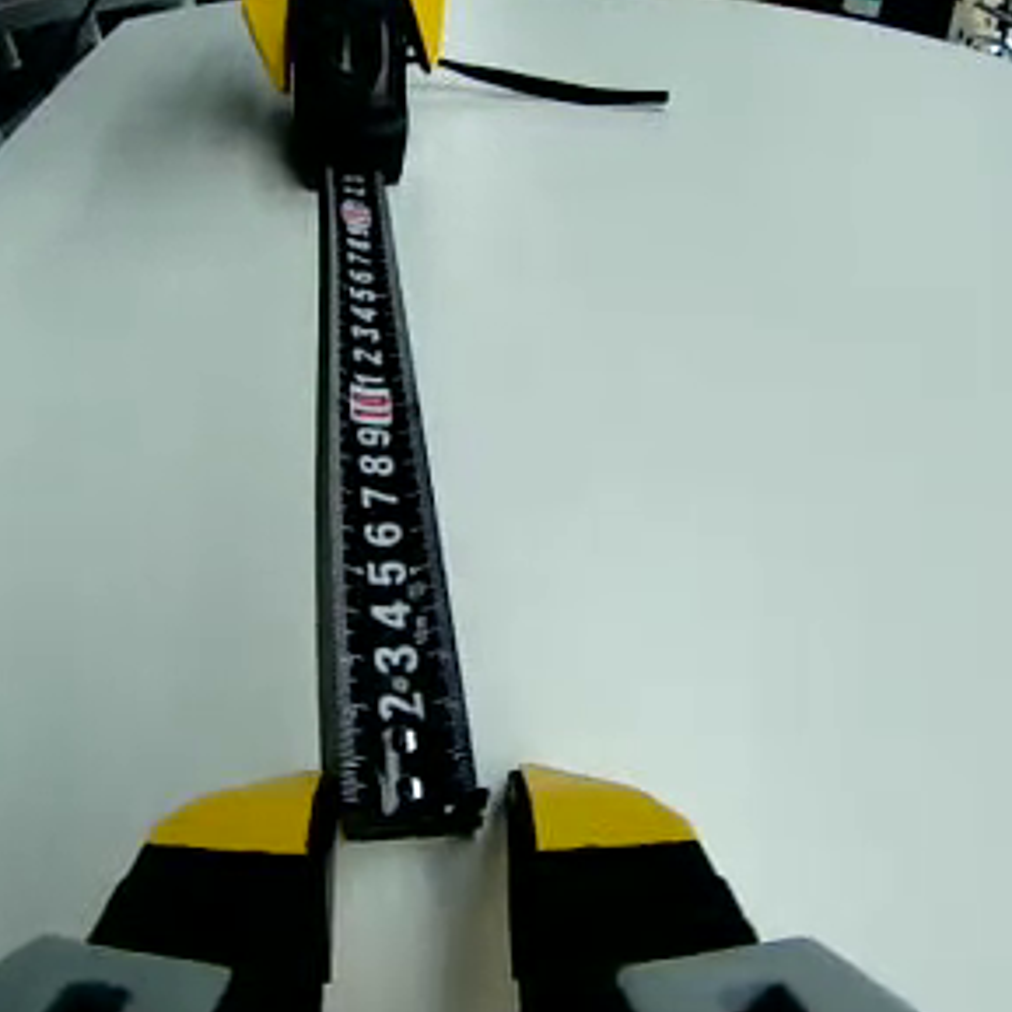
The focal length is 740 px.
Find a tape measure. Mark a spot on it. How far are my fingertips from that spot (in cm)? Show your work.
Where the fingertips would meet: at (453, 762), depth ≈ 12.5 cm
Tape measure: at (397, 733), depth ≈ 12.1 cm
Ahead = object depth - fingertip depth = 12.1 - 12.5 = -0.4 cm
Right of the fingertips ≈ -1.0 cm
Down from the fingertips ≈ -0.8 cm
Total distance = √(ahead² + right² + down²) = √((-0.4)² + (-1.0)² + (-0.8)²) = 1.3 cm
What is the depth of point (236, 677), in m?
0.142
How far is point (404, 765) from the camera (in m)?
0.117
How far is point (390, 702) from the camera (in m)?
0.126
